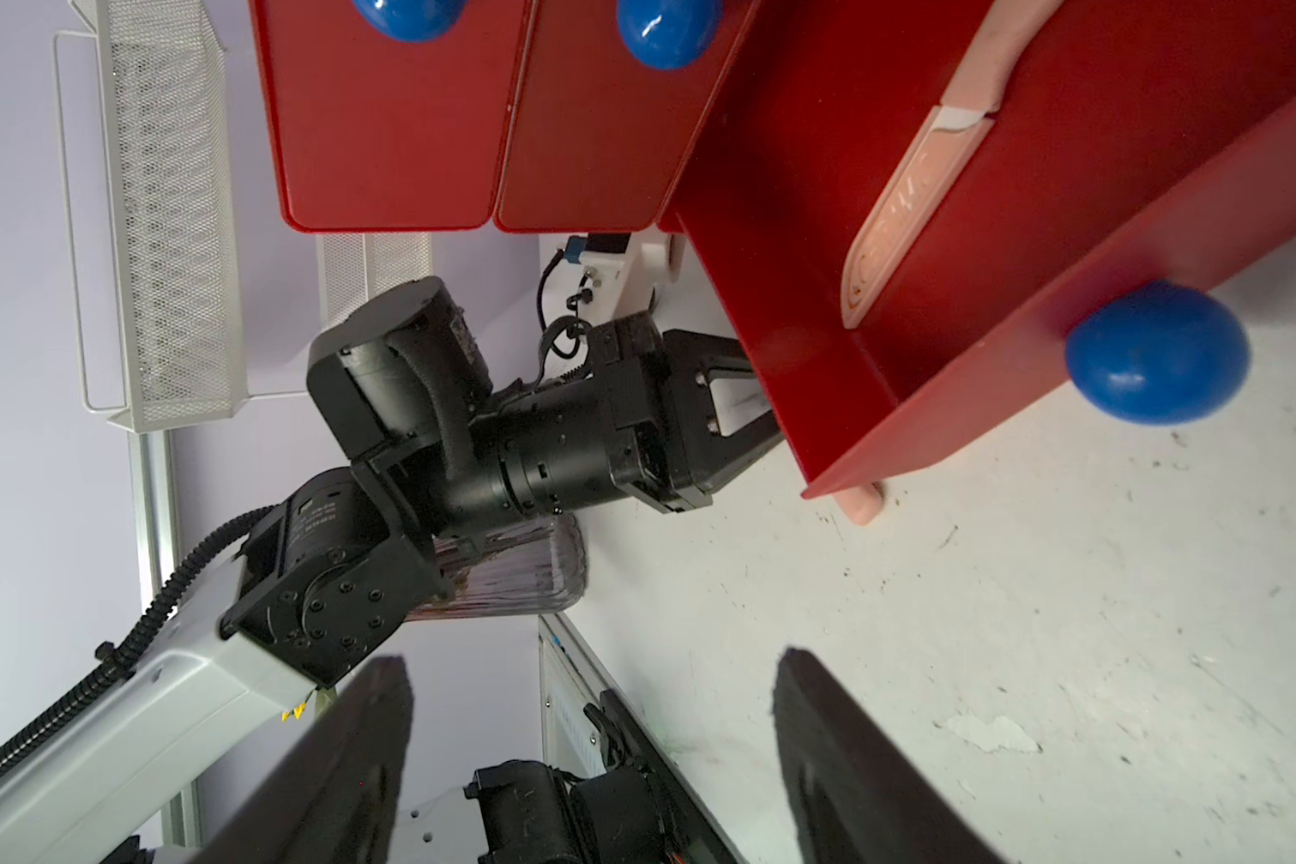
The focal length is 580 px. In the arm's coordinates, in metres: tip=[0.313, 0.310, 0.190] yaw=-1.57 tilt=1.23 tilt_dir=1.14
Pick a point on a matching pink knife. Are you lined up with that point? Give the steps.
Matching pink knife: pixel (918, 208)
Spot straight below the gripper: (1175, 545)
Error right in the image ≈ -0.070 m
Error up in the image ≈ 0.095 m
Image right, in the arm's axes = (cos(yaw), sin(yaw)) = (cos(-1.57), sin(-1.57)) = (0.001, -1.000)
Image up, in the arm's axes = (-sin(yaw), cos(yaw)) = (1.000, 0.001)
Move = error right * image right + error up * image up = -0.070 * (0.001, -1.000) + 0.095 * (1.000, 0.001) = (0.095, 0.070) m
Target = tip + move = (0.313, 0.310) + (0.095, 0.070) = (0.408, 0.380) m
Distance to move = sqrt(0.095^2 + 0.070^2) = 0.118 m
Lined up (within 0.02 m)? 0.118 >= 0.02, so no
